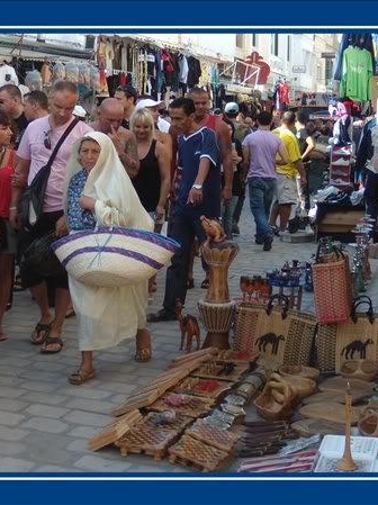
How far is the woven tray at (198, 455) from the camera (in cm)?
429.3
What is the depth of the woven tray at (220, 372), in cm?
568.0
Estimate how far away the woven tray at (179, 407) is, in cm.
500.4
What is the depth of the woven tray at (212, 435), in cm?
449.2
